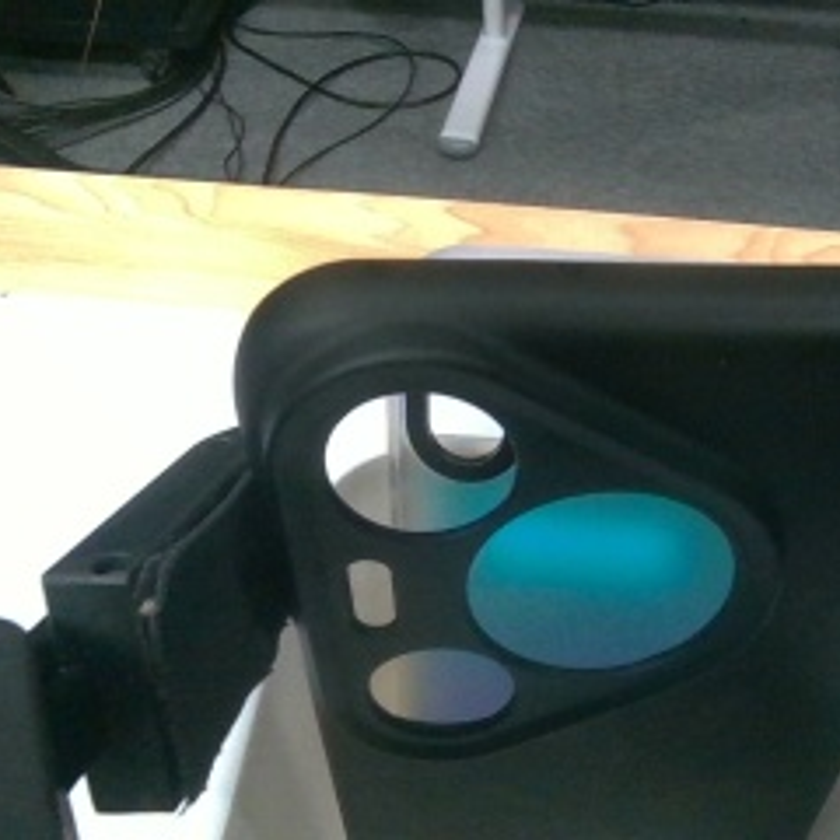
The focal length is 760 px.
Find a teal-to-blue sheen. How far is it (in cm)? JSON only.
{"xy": [600, 579], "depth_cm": 8.2}
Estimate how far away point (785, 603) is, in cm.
8.4
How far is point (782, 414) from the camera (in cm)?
7.2
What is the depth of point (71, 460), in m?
0.247
